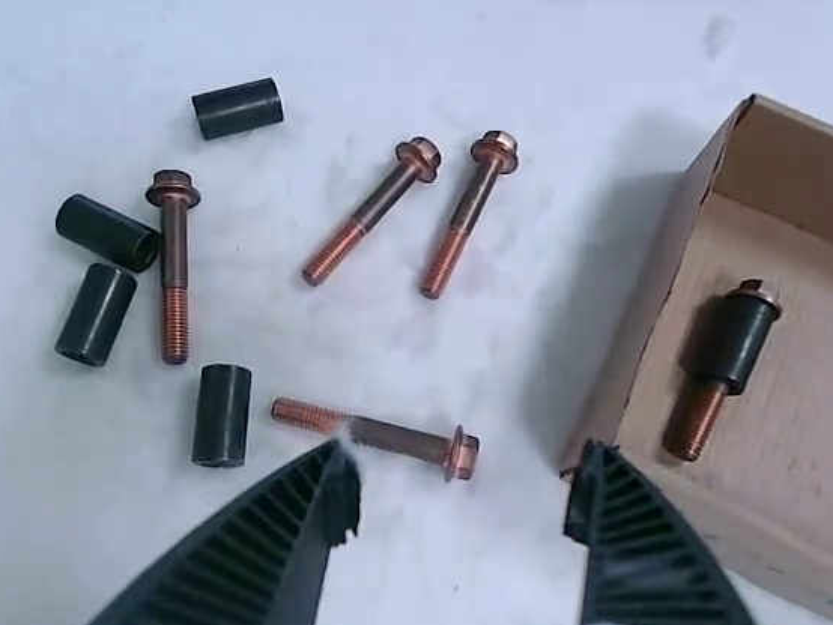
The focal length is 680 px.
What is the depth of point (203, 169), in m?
0.286
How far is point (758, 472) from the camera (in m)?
0.259
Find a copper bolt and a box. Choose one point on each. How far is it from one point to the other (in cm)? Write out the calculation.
Copper bolt: pixel (418, 158), depth ≈ 27.9 cm
Box: pixel (770, 205), depth ≈ 29.0 cm
Difference across the image ≈ 15.1 cm
Depth difference = 29.0 − 27.9 = 1.1 cm
Straight-line distance = √(difference across the image² + depth difference²) = √(15.1² + 1.1²) = 15.1 cm
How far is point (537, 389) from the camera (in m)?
0.266
